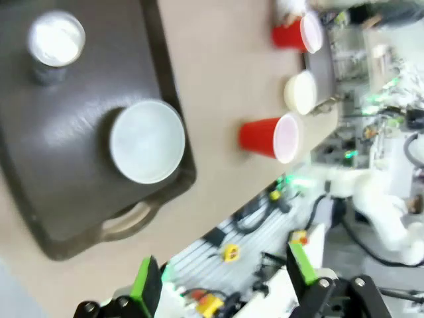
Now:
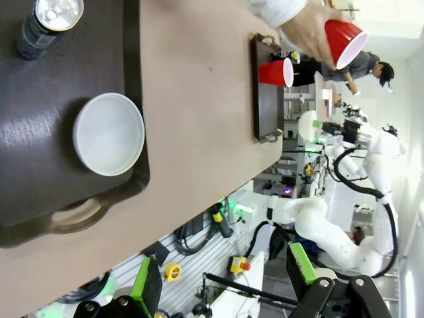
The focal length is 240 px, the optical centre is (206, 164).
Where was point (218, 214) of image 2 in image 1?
[275, 191]
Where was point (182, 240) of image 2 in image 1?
[239, 221]
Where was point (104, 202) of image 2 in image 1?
[153, 203]
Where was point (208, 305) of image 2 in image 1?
[264, 283]
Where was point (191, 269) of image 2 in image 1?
[250, 248]
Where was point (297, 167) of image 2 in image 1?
[355, 131]
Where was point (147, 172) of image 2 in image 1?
[193, 169]
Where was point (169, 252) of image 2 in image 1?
[225, 234]
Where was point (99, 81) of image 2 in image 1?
[129, 87]
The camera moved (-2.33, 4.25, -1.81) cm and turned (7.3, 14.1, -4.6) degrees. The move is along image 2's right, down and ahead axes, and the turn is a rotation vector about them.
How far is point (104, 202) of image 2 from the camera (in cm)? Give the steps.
Match in image 1: (153, 203)
Lens distortion: too large to triangulate
Estimated depth ≈ 37.4 cm
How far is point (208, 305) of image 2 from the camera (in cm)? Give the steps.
Match in image 1: (264, 283)
Lens distortion: too large to triangulate
Estimated depth ≈ 112.9 cm
